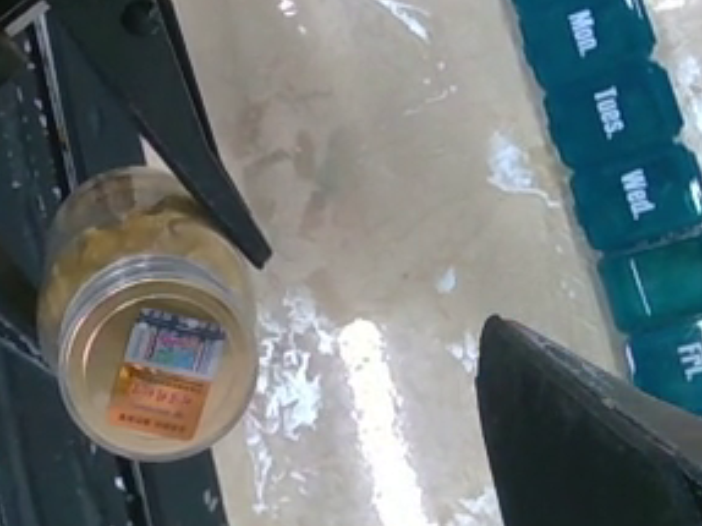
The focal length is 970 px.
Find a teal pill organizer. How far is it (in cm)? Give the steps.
Pixel: (646, 199)
Edges: (630, 162), (653, 241)
Apparent size = √((653 − 630)² + (241 − 162)²) = 82 px
Physical size ≈ 2.7 cm
Distance from the camera = focal length × physical size / apparent size = 970 × 2.7 / 82 = 31.9 cm
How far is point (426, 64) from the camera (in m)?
0.364
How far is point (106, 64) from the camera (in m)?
0.199
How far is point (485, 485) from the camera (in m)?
0.350
